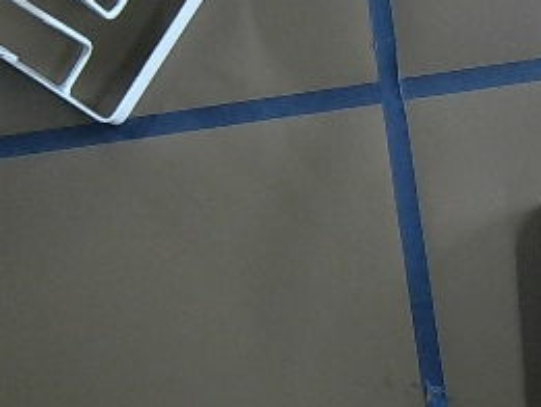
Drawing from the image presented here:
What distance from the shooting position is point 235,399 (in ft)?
1.41

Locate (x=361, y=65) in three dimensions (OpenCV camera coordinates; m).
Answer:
(0.040, -0.061, 0.422)

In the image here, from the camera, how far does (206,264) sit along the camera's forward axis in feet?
1.42

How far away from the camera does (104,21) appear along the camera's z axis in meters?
0.44

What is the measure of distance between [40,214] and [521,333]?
217 mm

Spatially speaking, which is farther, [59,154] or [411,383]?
[59,154]

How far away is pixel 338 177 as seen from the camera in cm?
42.3

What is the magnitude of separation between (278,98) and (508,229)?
4.57 inches

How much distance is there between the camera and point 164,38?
1.414 feet

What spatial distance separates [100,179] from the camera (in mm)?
440

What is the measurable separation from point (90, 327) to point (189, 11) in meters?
0.14

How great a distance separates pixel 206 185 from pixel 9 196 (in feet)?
0.28

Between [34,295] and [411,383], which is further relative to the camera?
[34,295]

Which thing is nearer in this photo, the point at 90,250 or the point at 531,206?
the point at 531,206

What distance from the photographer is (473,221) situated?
41.3 centimetres

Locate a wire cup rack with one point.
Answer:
(123,55)

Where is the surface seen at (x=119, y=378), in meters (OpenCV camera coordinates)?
(-0.064, 0.076, 0.437)

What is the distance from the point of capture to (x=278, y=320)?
1.397ft
